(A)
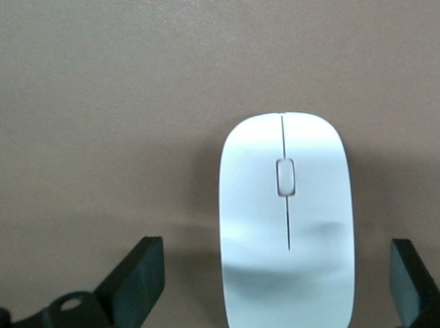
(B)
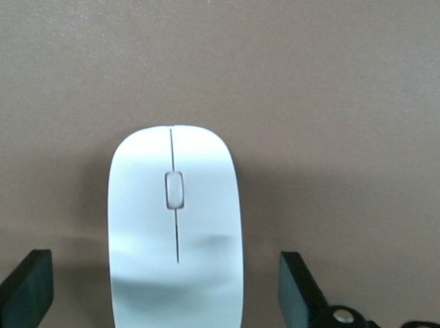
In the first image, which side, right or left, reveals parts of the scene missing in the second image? left
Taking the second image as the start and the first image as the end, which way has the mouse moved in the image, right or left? right
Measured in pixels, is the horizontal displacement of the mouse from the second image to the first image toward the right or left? right
